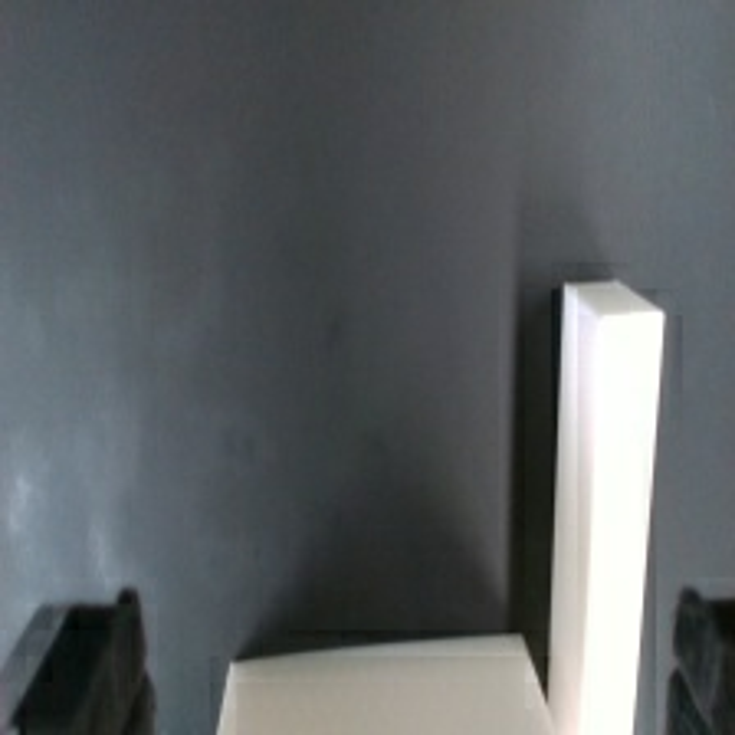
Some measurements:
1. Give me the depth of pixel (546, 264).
19 cm
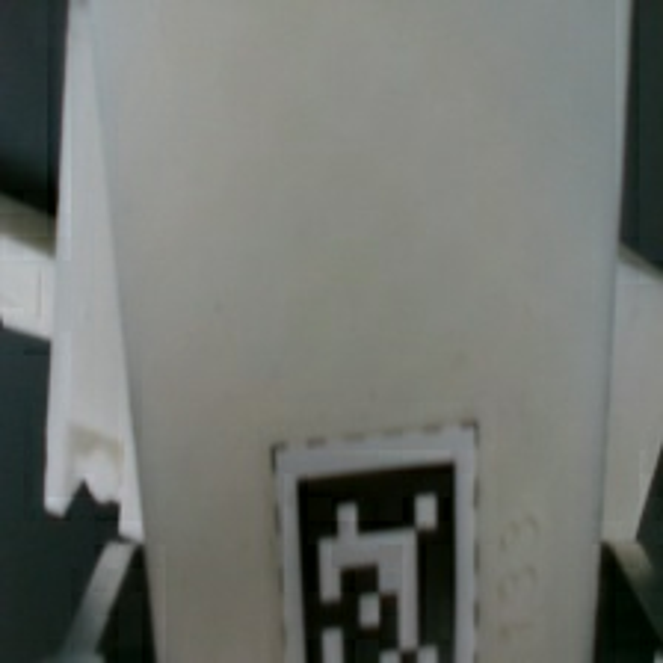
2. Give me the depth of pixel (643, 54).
21 cm
